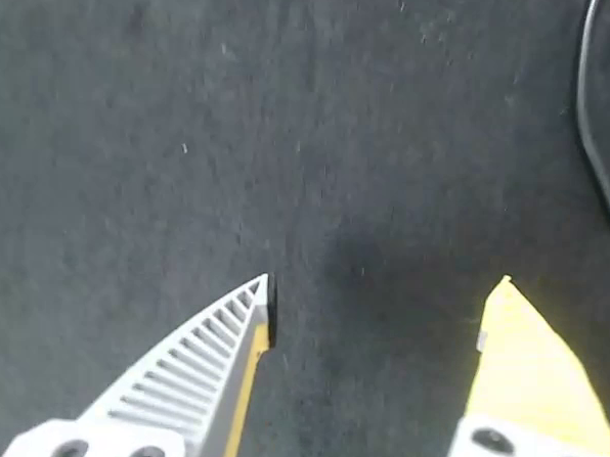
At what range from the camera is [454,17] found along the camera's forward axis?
0.517 feet

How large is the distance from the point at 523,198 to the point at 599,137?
0.032 metres

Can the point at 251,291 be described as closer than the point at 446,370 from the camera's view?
Yes

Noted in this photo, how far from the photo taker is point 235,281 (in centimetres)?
16.2

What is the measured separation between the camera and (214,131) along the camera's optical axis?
0.163 meters

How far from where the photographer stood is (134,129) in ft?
0.540

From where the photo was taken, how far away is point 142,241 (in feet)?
0.540

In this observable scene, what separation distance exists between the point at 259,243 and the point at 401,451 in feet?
0.277

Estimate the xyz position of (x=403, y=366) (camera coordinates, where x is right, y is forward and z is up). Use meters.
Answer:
(0.033, 0.159, -0.046)

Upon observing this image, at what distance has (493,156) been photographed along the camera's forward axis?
0.157 m

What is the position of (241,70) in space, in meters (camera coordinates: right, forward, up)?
(-0.022, 0.162, 0.056)

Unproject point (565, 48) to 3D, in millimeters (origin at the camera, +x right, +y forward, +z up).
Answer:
(87, 155, 60)

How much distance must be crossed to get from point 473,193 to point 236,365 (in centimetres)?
10.1

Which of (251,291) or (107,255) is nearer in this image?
(251,291)

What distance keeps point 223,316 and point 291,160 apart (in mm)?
70

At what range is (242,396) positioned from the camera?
0.324 feet

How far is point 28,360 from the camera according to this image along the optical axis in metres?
0.167

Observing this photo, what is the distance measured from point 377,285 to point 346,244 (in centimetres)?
1.7

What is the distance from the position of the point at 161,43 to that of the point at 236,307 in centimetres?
10.5

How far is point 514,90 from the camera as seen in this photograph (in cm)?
15.7

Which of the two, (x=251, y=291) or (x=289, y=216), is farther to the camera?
(x=289, y=216)
